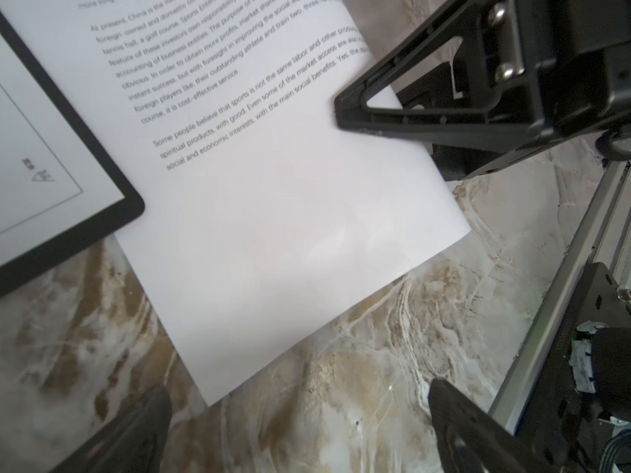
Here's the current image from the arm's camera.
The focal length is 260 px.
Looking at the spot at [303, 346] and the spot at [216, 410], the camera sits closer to the spot at [216, 410].
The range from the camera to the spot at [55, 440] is 8.7 cm.
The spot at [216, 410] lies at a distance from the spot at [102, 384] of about 4.6 cm.
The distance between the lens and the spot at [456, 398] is 8.2 cm.
